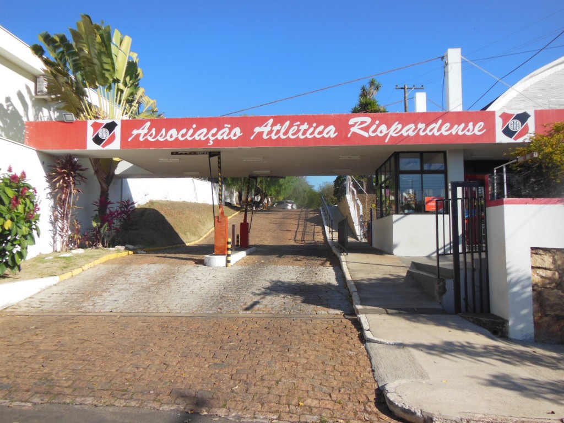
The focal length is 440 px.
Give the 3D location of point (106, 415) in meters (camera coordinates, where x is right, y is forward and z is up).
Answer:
(-1.75, 4.36, -2.04)

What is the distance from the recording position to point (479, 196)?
25.1 ft

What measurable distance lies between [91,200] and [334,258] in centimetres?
947

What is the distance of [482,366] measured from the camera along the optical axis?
212 inches

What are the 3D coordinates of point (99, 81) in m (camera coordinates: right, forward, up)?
(-6.21, 14.89, 4.43)

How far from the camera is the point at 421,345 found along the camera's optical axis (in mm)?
6133

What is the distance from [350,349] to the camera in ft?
20.5

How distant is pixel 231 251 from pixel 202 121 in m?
4.25

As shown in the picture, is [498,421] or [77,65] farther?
[77,65]

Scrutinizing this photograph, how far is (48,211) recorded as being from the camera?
46.0ft

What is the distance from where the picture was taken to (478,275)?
7.79 meters

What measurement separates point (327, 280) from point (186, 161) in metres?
7.86

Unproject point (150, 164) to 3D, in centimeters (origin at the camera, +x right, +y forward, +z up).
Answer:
(-513, 1697, 181)

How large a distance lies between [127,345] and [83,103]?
1233cm

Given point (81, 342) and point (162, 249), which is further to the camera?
point (162, 249)

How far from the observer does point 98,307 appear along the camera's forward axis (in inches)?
352

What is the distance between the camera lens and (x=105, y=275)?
1159cm

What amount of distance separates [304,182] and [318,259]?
56739 millimetres

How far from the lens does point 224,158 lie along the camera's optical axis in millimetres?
15273

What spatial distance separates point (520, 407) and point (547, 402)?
35cm

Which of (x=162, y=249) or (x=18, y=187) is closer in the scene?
(x=18, y=187)

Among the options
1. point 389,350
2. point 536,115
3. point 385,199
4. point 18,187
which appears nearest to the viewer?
point 389,350

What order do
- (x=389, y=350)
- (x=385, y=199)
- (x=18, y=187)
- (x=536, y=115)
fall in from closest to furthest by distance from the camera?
(x=389, y=350)
(x=18, y=187)
(x=536, y=115)
(x=385, y=199)
